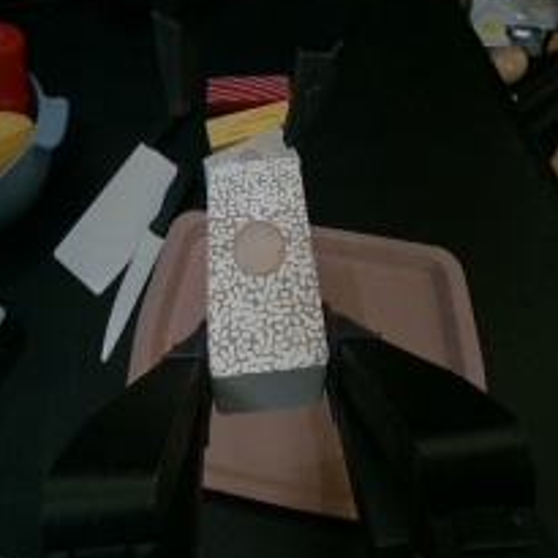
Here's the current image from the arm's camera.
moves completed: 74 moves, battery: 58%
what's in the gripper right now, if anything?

it's holding a white and grey speckled block with a round pale spot on it.

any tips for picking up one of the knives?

grab it by the dark handle and keep the blade pointed away from people.

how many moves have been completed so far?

74 moves

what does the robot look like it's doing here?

it seems to be moving a block over the tray.

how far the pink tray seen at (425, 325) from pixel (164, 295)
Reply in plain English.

Just about 22.2 cm.

